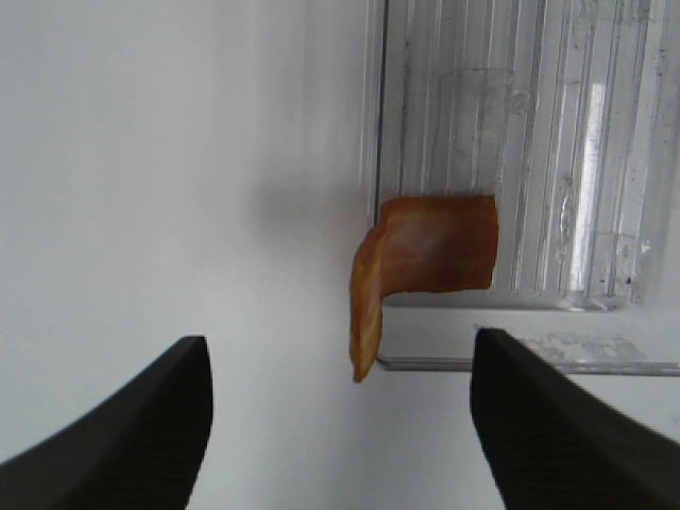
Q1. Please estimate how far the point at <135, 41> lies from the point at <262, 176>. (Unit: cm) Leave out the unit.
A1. 7.5

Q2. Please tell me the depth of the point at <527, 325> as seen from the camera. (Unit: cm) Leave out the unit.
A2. 24.6

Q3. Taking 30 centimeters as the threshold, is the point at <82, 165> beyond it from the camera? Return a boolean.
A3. False

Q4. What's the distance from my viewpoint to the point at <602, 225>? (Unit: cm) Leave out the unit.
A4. 23.9

